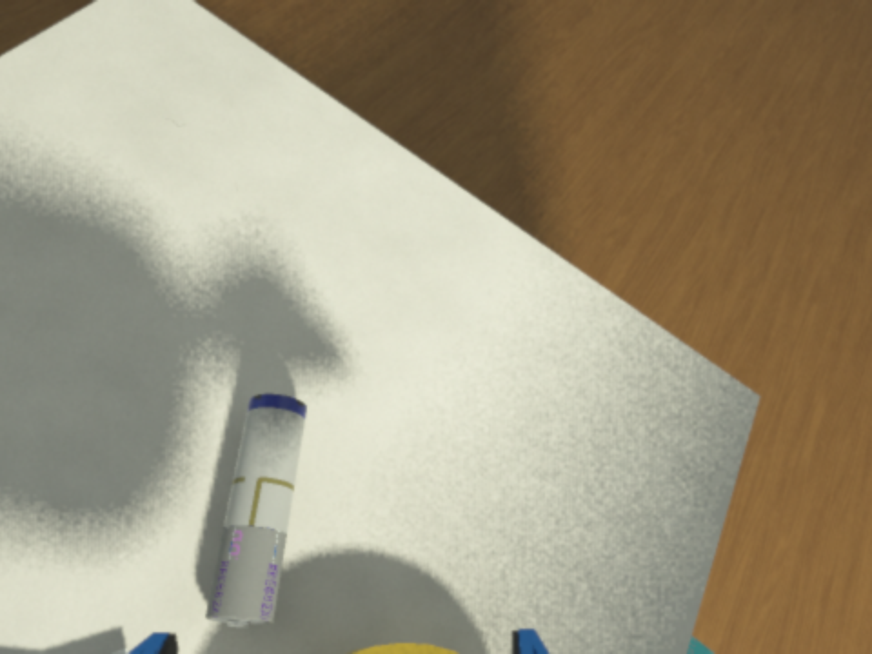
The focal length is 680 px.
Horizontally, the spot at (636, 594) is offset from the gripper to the right.
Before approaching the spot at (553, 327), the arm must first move 6cm right and 2cm up.
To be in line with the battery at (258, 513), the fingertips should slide 3cm left.
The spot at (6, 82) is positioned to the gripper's left.
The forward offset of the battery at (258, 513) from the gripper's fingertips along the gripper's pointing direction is 5cm.
